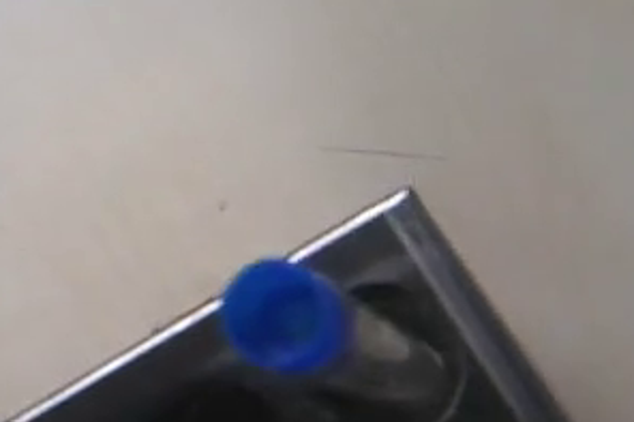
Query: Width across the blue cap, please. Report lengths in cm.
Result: 1.3 cm
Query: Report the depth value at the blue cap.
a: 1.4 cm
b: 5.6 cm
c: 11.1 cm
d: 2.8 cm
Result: c: 11.1 cm
